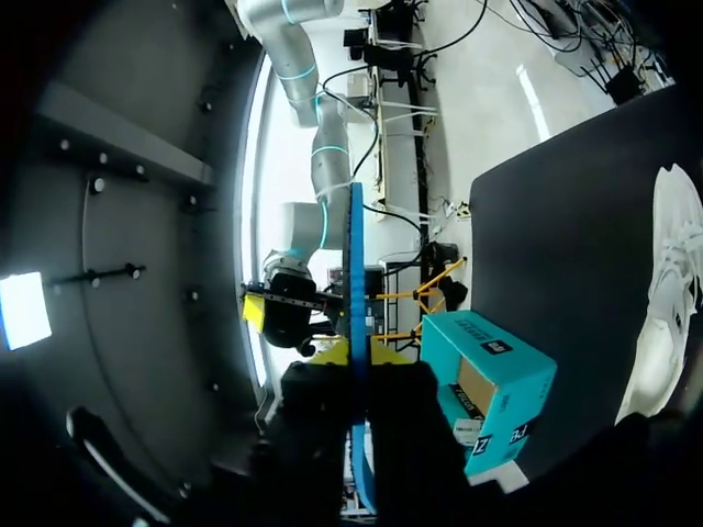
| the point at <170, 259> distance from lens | 90.7 inches. |
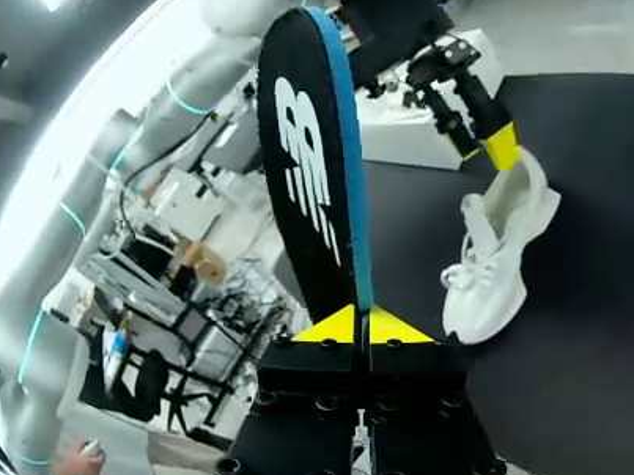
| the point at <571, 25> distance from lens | 57.6 inches. |
